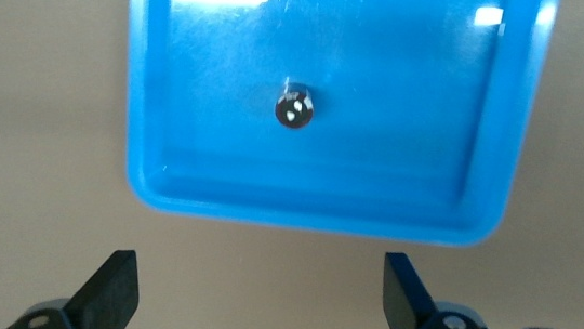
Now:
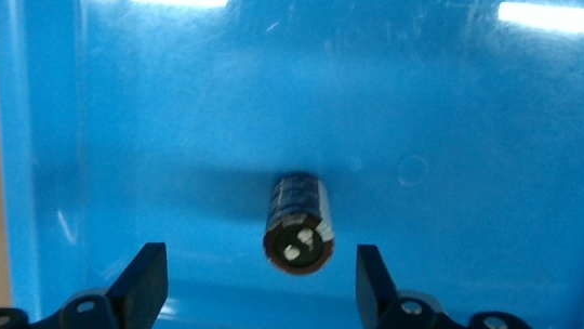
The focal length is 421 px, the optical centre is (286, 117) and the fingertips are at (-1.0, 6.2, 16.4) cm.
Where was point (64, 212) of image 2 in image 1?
[158, 104]
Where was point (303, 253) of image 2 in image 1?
[296, 116]
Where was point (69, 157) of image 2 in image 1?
[162, 72]
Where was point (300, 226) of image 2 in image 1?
[295, 100]
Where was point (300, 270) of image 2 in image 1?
[294, 125]
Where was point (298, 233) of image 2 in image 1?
[293, 103]
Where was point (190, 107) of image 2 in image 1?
[232, 44]
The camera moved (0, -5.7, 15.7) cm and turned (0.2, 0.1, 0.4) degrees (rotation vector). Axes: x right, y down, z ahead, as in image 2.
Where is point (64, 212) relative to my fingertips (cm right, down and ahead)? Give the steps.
Match in image 1: (158, 104)
Lens distortion: small
Corrected for the turn = (158, 104) rotated by (-0.2, -0.1, -0.4) degrees = (157, 106)
Parallax in y = 106 - 212 = -106 px
Pixels from centre = 106 - 117 = -11 px
Depth = (focal length * move down - pixels from centre * move ahead) / parallax = (421 * (-5.7) - (-11) * 15.7) / (-106) = (-2399.7 - (-172.7)) / (-106) = -2227 / (-106) = 21.0 cm
Right of the camera = (x - centre x) * depth / focal length = (64 - 286) * 21.0 / 421 = -11.1 cm
Down from the camera = (y - centre y) * depth / focal length = (212 - 117) * 21.0 / 421 = 4.7 cm
Offset = (right, down, depth) - fingertips = (-11.1, 4.7, 21.0) - (-1.0, 6.2, 16.4) = (-10.1, -1.5, 4.6) cm
Between the fingers? no
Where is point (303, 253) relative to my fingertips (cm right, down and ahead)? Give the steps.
Match in image 1: (296, 116)
Lens distortion: small
Corrected for the turn = (296, 116) rotated by (-0.2, -0.1, -0.4) degrees = (295, 117)
Parallax in y = 117 - 253 = -136 px
Pixels from centre = 117 - 117 = 0 px
Depth = (focal length * move down - pixels from centre * move ahead) / parallax = (421 * (-5.7) - 0 * 15.7) / (-136) = (-2399.7 - 0) / (-136) = -2399.7 / (-136) = 17.6 cm
Right of the camera = (x - centre x) * depth / focal length = (303 - 286) * 17.6 / 421 = 0.7 cm
Down from the camera = (y - centre y) * depth / focal length = (253 - 117) * 17.6 / 421 = 5.7 cm
Offset = (right, down, depth) - fingertips = (0.7, 5.7, 17.6) - (-1.0, 6.2, 16.4) = (1.7, -0.5, 1.2) cm
Between the fingers? maybe
